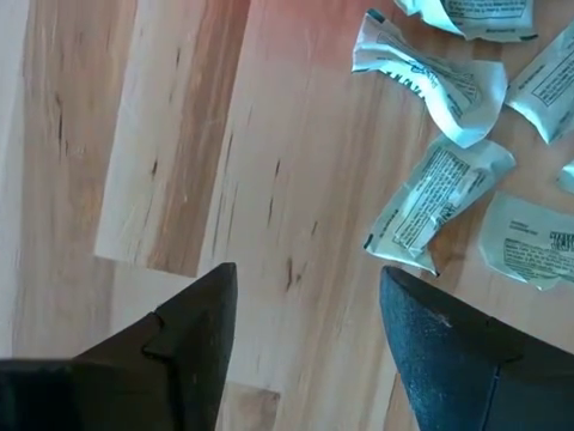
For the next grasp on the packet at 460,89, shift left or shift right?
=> right
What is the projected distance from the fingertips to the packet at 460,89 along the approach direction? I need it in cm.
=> 5.6 cm
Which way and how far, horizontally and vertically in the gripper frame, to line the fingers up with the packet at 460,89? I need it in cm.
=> right by 5.8 cm, up by 5.2 cm
